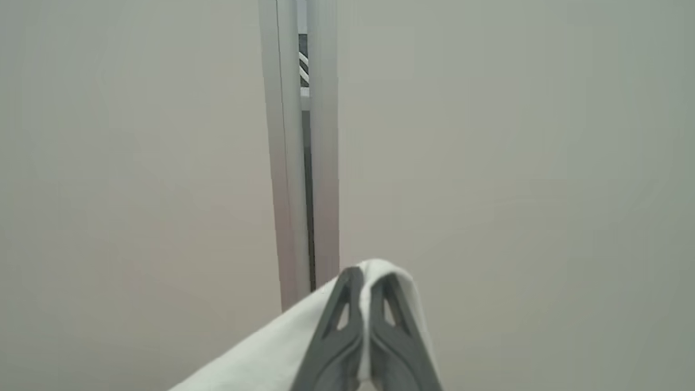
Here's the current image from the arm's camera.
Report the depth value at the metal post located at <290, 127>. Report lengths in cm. 45.0 centimeters
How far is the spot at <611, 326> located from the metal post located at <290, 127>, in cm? 44.2 centimeters
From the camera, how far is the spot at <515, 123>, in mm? 406 millimeters
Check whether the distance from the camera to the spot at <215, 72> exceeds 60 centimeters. nope
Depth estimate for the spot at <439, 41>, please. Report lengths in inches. 15.7 inches
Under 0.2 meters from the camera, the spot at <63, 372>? nope
